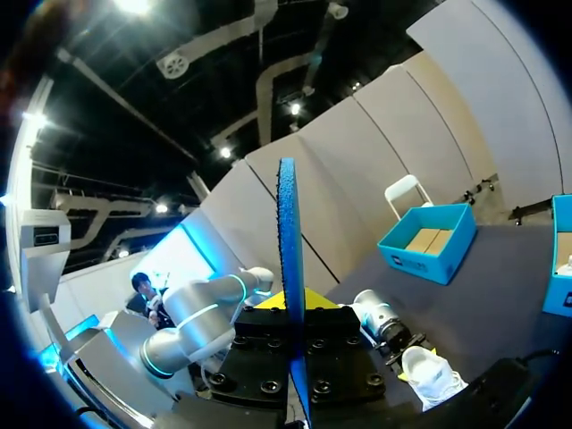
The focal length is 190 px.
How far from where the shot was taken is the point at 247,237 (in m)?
1.89

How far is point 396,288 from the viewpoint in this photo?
26.55 inches

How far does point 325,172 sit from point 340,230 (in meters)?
0.64

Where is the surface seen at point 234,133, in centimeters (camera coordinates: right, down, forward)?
(-200.2, -270.1, 521.7)

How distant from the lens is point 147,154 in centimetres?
333.5

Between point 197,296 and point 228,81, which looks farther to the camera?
point 228,81

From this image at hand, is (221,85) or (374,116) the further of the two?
(221,85)

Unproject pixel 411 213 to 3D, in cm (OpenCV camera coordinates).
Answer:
(58.6, -3.5, 85.2)

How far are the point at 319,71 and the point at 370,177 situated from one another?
462.5cm

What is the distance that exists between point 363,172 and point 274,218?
3.626ft

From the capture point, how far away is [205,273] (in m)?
1.78

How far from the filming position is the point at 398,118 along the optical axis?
1693mm

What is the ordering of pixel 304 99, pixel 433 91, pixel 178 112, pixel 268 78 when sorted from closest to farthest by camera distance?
pixel 433 91
pixel 178 112
pixel 268 78
pixel 304 99

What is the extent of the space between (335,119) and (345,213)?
1071mm

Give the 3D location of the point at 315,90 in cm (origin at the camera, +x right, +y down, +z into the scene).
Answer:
(54.1, -402.8, 485.6)

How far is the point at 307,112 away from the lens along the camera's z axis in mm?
5192

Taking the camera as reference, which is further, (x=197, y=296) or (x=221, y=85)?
(x=221, y=85)

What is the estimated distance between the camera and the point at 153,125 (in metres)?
2.82

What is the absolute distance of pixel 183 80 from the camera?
2451mm

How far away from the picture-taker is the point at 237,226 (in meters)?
1.88

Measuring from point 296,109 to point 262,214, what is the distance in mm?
4886

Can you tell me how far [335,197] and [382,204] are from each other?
568 millimetres

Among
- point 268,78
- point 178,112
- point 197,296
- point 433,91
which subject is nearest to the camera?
point 197,296
